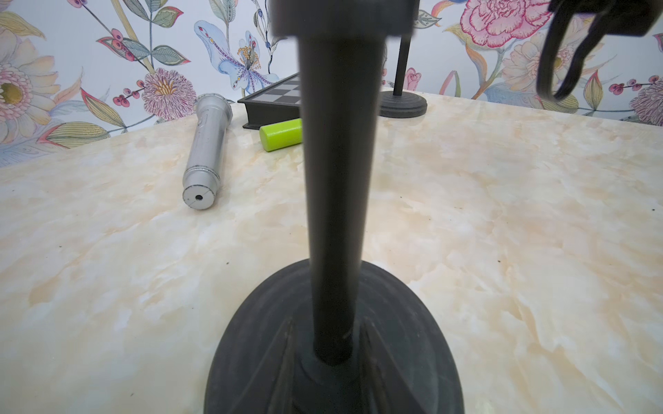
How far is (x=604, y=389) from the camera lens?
11.1cm

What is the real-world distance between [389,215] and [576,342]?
0.130 meters

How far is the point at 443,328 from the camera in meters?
0.133

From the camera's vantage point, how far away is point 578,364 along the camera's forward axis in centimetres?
11.9

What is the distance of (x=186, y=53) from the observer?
429mm

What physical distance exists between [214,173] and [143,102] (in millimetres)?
304

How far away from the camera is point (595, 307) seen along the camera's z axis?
14.2cm

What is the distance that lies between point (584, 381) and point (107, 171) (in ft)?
1.430

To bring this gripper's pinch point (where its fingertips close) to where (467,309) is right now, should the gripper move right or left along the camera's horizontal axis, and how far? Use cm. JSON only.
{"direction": "right", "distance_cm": 8.5}

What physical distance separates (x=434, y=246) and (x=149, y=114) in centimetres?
49.4

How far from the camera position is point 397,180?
0.252 m

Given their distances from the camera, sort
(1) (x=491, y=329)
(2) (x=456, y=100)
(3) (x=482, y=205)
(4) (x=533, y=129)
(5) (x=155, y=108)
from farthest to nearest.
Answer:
(2) (x=456, y=100), (5) (x=155, y=108), (4) (x=533, y=129), (3) (x=482, y=205), (1) (x=491, y=329)

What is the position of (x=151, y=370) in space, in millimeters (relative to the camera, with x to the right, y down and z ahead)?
(-90, 80, 118)

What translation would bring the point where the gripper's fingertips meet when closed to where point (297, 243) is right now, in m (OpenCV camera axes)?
(-0.025, -0.020, 0.088)

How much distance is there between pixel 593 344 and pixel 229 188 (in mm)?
287

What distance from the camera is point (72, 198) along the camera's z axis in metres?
0.232

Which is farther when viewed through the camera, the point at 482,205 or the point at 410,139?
the point at 410,139

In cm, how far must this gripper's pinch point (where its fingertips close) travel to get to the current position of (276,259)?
8.6

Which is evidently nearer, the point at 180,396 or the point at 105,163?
the point at 180,396

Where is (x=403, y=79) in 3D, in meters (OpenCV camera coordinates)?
(0.137, -0.209, 0.425)

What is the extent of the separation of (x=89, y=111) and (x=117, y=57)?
0.088m

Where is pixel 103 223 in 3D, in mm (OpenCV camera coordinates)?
(-197, 18, 203)

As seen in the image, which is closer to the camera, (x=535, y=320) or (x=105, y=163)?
(x=535, y=320)

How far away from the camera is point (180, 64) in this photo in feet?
1.397

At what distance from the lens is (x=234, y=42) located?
1.619 ft

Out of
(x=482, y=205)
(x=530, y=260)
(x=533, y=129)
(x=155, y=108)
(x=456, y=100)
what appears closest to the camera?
(x=530, y=260)

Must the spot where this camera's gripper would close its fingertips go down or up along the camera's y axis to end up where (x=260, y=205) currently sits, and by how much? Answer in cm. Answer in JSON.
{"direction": "up", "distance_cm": 4.7}
